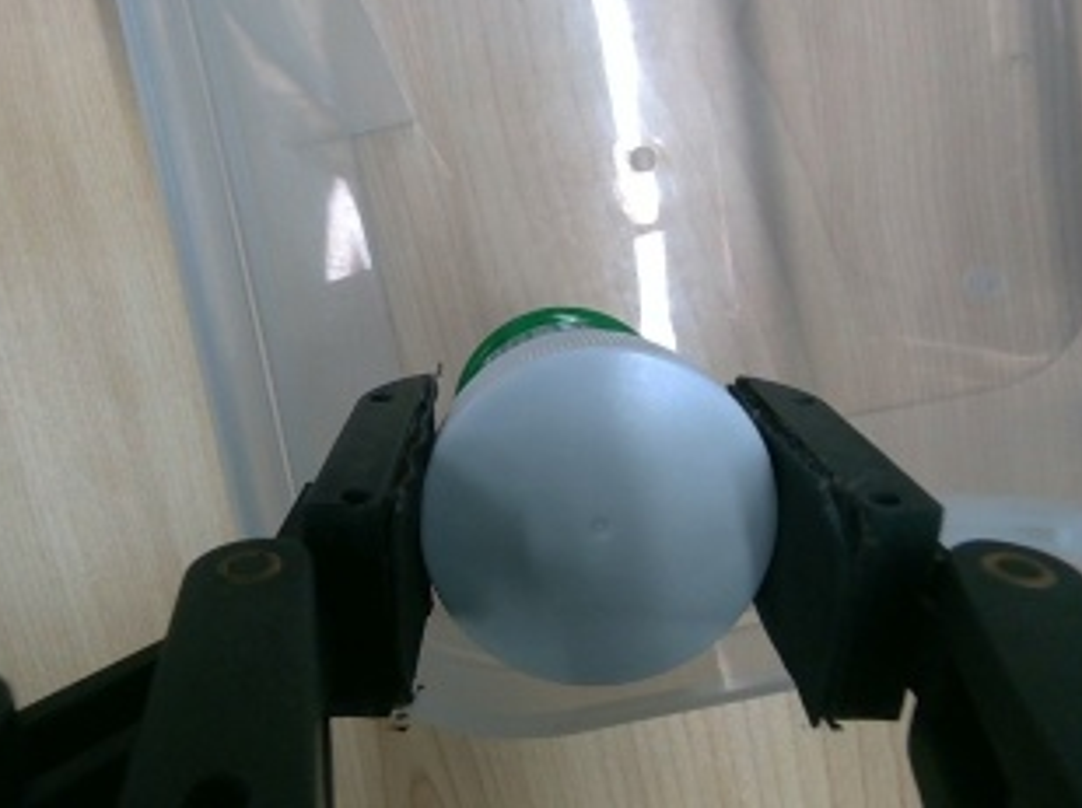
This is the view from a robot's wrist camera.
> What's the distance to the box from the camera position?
Approximately 7.3 inches.
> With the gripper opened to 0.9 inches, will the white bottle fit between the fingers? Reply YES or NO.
NO.
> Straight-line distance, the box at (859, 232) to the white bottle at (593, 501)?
My estimate is 5.3 inches.
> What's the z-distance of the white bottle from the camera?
The white bottle sits about 3.3 inches away.
